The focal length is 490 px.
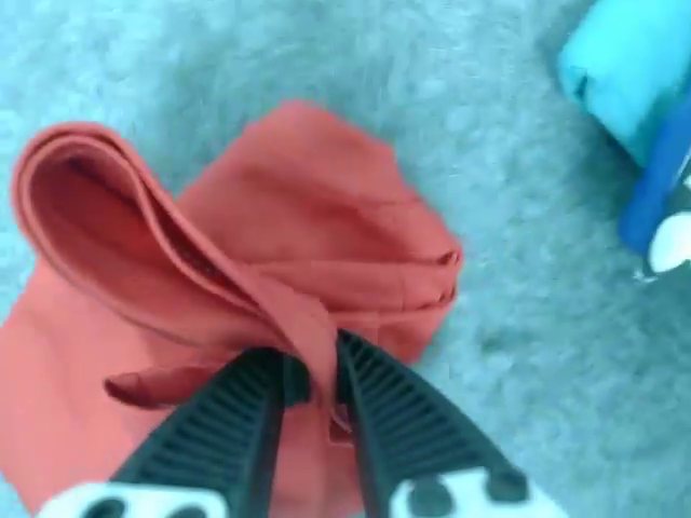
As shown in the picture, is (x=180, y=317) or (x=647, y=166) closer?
(x=180, y=317)

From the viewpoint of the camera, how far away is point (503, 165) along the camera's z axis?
193 mm

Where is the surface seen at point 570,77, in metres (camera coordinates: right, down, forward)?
(0.080, -0.065, 0.174)

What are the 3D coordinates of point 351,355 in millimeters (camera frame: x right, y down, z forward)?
(2, 23, 119)

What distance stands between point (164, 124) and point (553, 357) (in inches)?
7.03

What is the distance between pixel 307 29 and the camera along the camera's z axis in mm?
194

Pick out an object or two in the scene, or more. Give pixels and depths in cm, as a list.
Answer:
- red shirt (325, 216): 16.8 cm

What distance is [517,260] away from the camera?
19.3 cm

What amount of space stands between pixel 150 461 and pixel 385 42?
0.171 metres

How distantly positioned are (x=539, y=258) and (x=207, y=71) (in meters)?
0.150

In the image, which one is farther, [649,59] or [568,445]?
[568,445]

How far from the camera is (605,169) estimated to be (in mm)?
193

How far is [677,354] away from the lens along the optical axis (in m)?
0.192

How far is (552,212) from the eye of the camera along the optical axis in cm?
19.3

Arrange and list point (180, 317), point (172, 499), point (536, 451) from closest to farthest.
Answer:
point (172, 499) < point (180, 317) < point (536, 451)

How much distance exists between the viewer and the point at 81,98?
194mm

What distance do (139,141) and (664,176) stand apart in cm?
18.5

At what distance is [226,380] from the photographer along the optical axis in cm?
10.5
